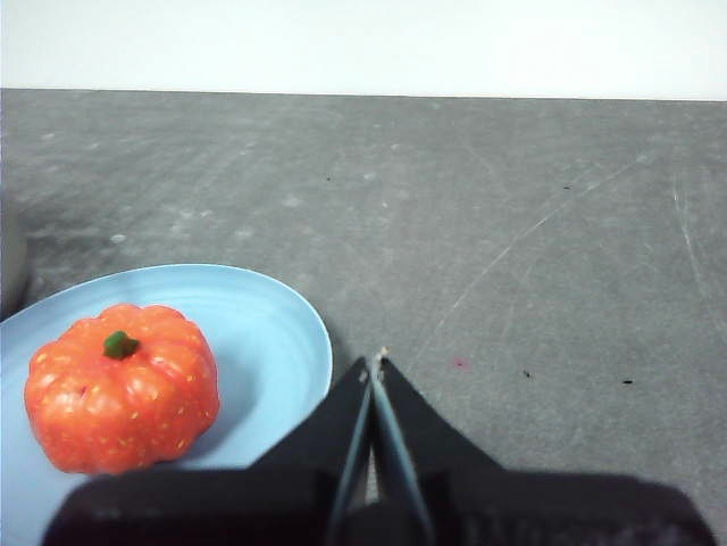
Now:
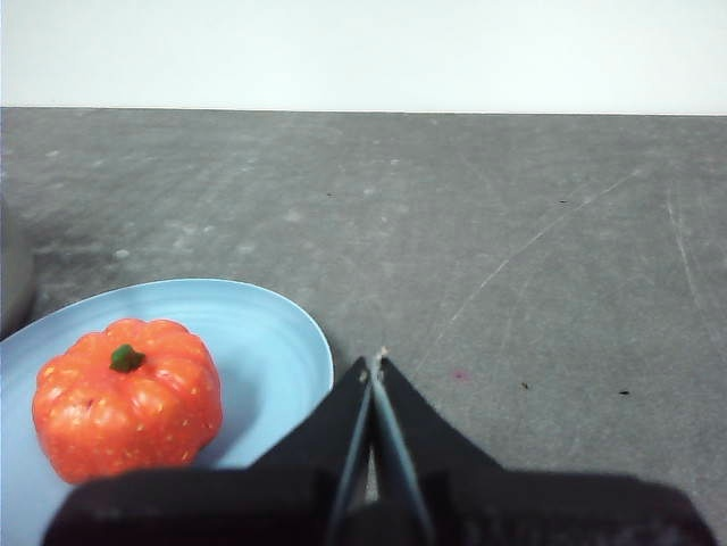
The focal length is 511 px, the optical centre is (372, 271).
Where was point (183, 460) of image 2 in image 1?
[179, 448]
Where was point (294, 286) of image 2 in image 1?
[293, 272]
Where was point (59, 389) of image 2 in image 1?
[52, 376]
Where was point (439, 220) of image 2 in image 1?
[440, 205]
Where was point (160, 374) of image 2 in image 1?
[155, 361]
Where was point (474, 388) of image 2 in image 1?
[475, 376]
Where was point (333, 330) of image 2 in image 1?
[332, 317]
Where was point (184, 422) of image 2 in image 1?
[180, 410]
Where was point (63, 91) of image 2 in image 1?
[58, 72]
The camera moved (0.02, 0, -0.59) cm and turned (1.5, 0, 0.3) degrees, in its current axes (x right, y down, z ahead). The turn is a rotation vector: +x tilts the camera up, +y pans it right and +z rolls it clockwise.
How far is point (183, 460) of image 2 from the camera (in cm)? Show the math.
Same point in image 1: (179, 448)
Lens distortion: small
Without the rotation = (179, 448) rotated by (-1.5, 0, -0.3) degrees = (178, 464)
Parallax in x = 178 - 183 = -5 px, too small to triangulate
Depth by eye ≈ 22.8 cm
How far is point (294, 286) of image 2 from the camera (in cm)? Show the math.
Same point in image 1: (293, 272)
Lens distortion: small
Without the rotation = (293, 272) rotated by (-1.5, 0, -0.3) degrees = (293, 286)
Parallax in x = 293 - 294 = -1 px, too small to triangulate
Depth by eye ≈ 37.9 cm
